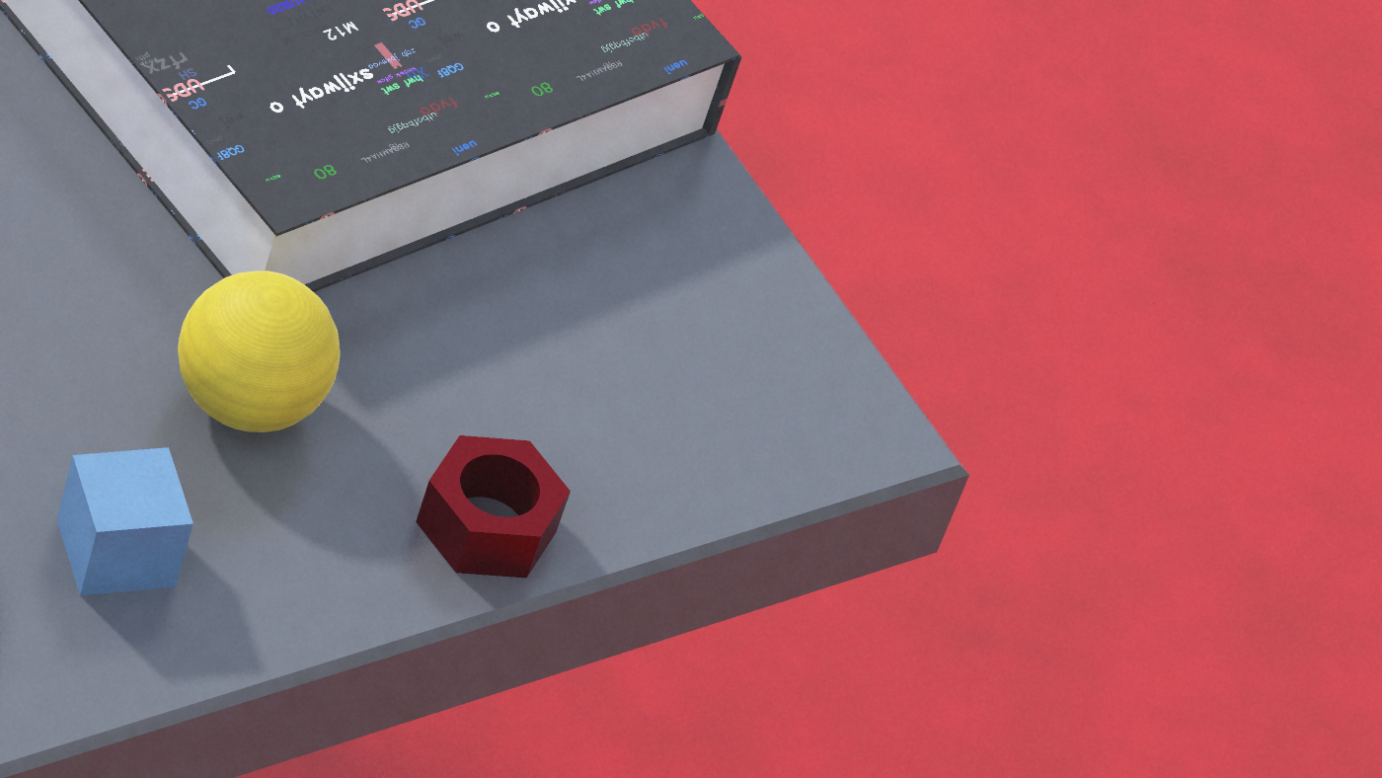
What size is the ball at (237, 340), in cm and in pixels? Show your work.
True size ~ 3.3 cm
Opposite edges: (186, 315), (330, 387)
Size in pixels = sqrt((330 - 186)**2 + (387 - 315)**2) = 161 px
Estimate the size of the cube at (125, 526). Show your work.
True size ~ 2.8 cm
Opposite edges: (118, 451), (131, 590)
Size in pixels = sqrt((131 - 118)**2 + (590 - 451)**2) = 140 px
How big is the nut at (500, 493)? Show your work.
True size ~ 3.2 cm
Opposite edges: (452, 568), (532, 444)
Size in pixels = sqrt((532 - 452)**2 + (568 - 444)**2) = 148 px
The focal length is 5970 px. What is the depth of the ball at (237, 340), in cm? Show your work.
Distance from the camera = focal length * true size / size in pixels = 5970 * 3.3 / 161 = 122.4 cm
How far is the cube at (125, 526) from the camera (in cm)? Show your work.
Distance from the camera = focal length * true size / size in pixels = 5970 * 2.8 / 140 = 119.4 cm
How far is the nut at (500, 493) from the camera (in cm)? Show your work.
Distance from the camera = focal length * true size / size in pixels = 5970 * 3.2 / 148 = 129.1 cm
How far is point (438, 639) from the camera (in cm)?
120.6
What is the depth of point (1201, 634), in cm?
217.8
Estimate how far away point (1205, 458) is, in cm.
223.8
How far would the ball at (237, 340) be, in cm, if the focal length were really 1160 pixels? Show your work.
Distance from the camera = focal length * true size / size in pixels = 1160 * 3.3 / 161 = 23.8 cm
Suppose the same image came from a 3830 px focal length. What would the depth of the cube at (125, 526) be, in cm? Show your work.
Distance from the camera = focal length * true size / size in pixels = 3830 * 2.8 / 140 = 76.6 cm
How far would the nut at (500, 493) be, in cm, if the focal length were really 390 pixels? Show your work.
Distance from the camera = focal length * true size / size in pixels = 390 * 3.2 / 148 = 8.4 cm
